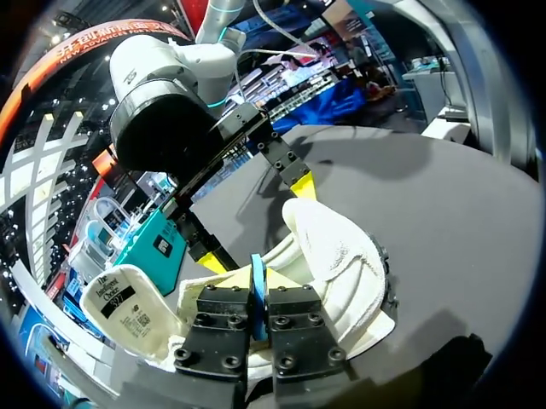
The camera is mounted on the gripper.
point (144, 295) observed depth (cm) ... 9.8
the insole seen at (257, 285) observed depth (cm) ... 9.4
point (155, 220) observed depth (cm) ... 45.4
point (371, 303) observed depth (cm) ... 7.9
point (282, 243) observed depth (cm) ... 12.6
